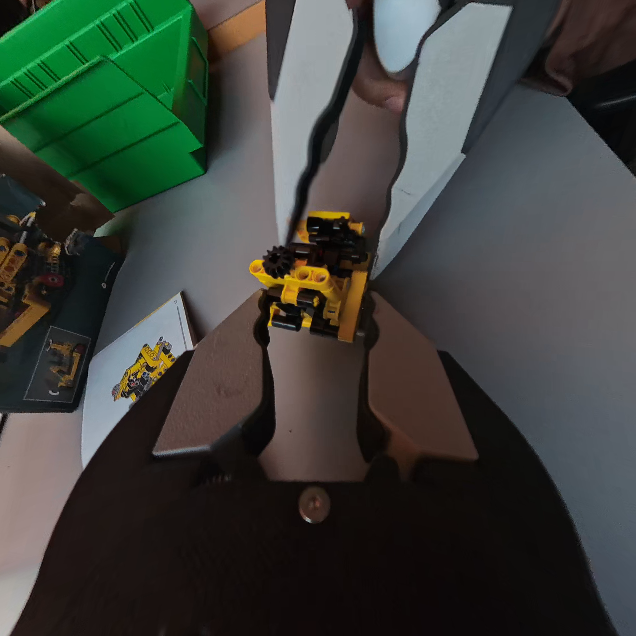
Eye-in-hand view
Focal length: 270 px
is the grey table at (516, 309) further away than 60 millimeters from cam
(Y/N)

Y.

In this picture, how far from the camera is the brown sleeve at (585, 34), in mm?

154 millimeters.

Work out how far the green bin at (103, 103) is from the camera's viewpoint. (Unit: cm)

19.4 centimeters.

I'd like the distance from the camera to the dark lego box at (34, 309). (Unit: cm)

18.8 centimeters.

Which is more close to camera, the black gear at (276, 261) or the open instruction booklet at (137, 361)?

The black gear.

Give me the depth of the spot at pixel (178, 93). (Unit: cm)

23.1 centimeters.

